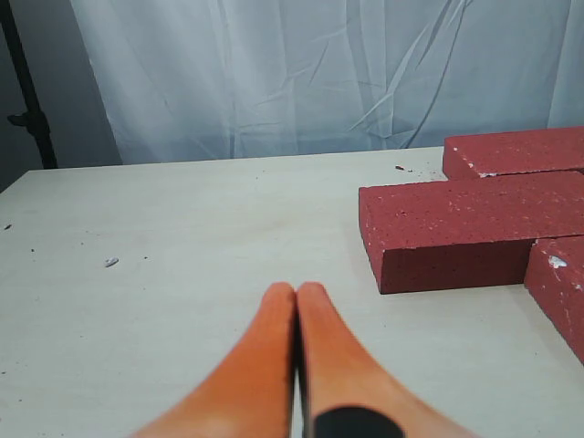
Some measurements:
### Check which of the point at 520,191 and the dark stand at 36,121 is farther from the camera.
The dark stand at 36,121

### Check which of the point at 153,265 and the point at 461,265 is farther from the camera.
The point at 153,265

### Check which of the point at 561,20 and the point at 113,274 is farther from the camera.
The point at 561,20

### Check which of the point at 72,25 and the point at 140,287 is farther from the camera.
The point at 72,25

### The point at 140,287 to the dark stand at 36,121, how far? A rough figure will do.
44 cm

